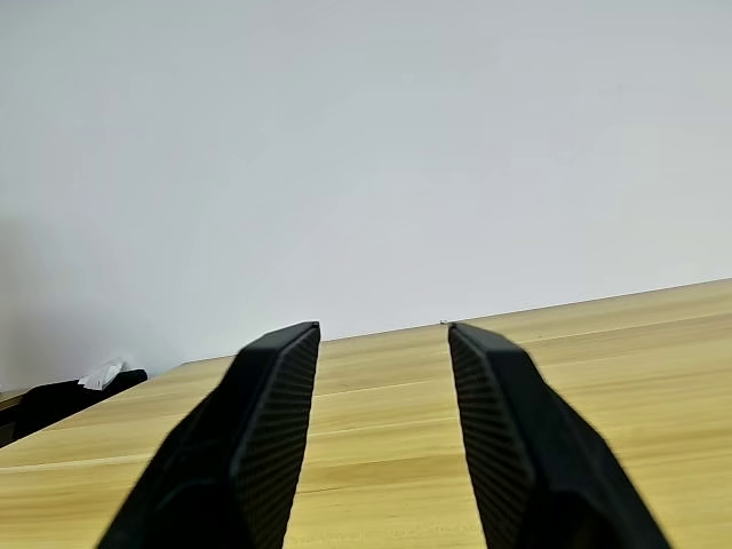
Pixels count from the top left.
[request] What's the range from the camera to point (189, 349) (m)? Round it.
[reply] about 0.85 metres
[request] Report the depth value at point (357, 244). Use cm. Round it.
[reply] about 75 centimetres
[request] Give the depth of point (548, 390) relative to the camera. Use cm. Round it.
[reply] about 6 centimetres
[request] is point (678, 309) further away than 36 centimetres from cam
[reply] yep
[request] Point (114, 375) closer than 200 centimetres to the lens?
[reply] yep
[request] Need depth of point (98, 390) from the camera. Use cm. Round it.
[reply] about 85 centimetres
